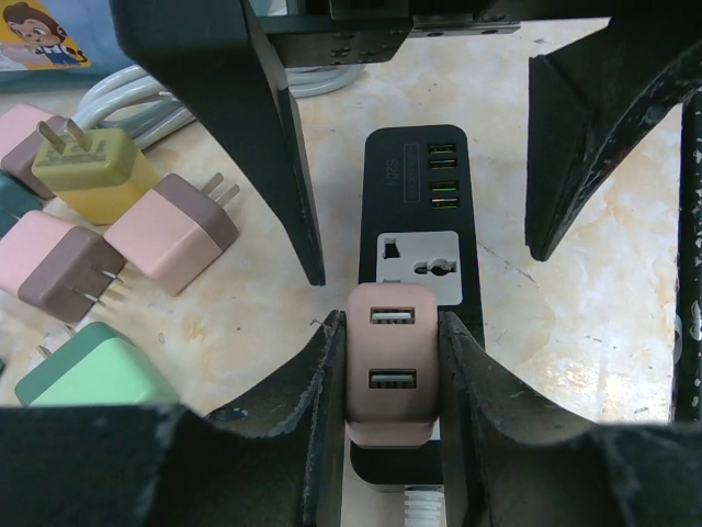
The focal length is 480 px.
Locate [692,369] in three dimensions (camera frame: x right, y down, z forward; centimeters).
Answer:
(14.0, 4.4, 18.1)

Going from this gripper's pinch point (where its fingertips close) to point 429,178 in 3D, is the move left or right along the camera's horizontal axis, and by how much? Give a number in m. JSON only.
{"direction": "right", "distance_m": 0.021}

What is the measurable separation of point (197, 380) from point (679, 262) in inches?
8.83

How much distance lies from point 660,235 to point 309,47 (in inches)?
7.18

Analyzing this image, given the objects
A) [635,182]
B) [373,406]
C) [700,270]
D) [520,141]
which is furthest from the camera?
[520,141]

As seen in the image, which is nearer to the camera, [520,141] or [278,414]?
[278,414]

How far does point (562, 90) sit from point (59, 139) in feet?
0.72

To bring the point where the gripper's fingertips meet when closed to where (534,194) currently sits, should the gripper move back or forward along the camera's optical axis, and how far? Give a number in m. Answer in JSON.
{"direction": "forward", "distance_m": 0.032}

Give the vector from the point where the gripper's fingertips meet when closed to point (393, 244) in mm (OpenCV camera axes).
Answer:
(4, -27, 47)

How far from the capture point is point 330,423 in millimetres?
84

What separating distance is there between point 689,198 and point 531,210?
0.335 ft

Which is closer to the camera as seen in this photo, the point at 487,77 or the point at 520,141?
the point at 520,141

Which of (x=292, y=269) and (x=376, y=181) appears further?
(x=292, y=269)

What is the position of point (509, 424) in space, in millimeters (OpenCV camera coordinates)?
(23, 23, 65)

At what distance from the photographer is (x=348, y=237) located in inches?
9.39

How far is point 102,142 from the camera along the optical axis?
231 millimetres

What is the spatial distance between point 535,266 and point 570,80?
9.3 cm

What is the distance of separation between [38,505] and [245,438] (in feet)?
0.05

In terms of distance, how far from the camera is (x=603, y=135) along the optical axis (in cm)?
13.0

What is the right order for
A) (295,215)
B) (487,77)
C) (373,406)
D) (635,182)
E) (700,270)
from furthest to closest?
(487,77) → (635,182) → (700,270) → (295,215) → (373,406)

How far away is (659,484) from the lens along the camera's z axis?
1.14 inches

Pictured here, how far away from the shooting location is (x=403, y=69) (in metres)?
0.29

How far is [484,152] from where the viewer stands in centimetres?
25.2

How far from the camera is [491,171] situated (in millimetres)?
245

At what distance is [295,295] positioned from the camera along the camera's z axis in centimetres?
22.7

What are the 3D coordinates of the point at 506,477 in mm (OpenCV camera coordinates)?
(17, 23, 51)

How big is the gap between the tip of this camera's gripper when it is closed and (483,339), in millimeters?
42
